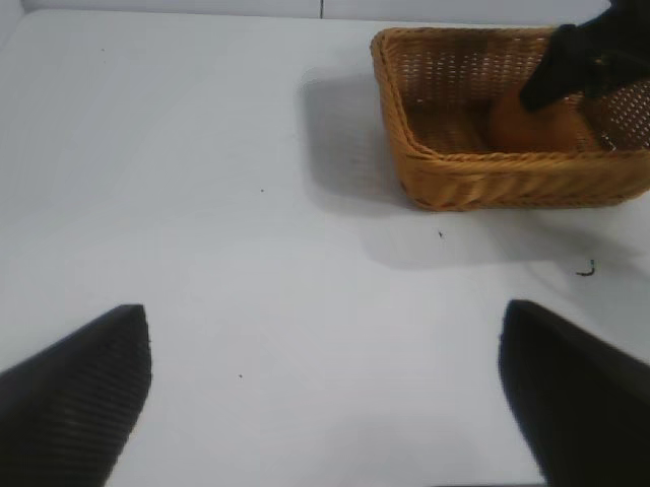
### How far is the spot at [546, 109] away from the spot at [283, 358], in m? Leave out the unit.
0.320

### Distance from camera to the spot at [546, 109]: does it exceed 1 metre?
nope

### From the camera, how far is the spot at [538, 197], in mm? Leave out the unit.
472

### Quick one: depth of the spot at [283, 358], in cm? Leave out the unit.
38.4

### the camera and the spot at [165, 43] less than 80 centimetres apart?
yep

